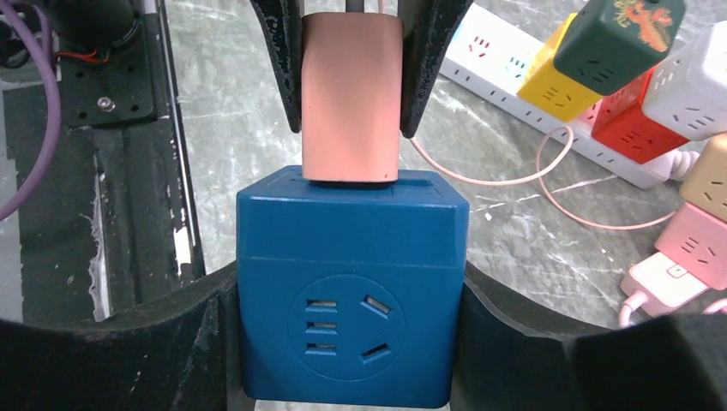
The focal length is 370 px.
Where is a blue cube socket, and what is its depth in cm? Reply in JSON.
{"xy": [351, 252], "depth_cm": 9.2}
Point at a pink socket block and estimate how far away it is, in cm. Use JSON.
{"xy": [693, 240], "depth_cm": 31.4}
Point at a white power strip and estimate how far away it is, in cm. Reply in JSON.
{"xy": [493, 49], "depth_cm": 37.5}
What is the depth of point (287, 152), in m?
0.341
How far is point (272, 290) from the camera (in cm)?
9.4
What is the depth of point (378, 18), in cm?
9.0
